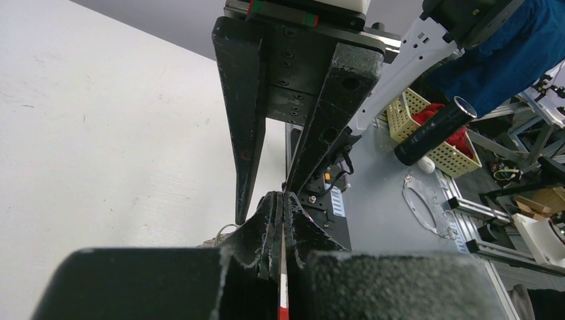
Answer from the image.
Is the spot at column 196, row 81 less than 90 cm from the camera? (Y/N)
Y
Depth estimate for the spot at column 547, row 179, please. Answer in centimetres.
287.8 cm.
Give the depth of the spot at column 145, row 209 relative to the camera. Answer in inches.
15.9 in, roughly.
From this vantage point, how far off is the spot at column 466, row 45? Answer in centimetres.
Close to 39.2 cm.
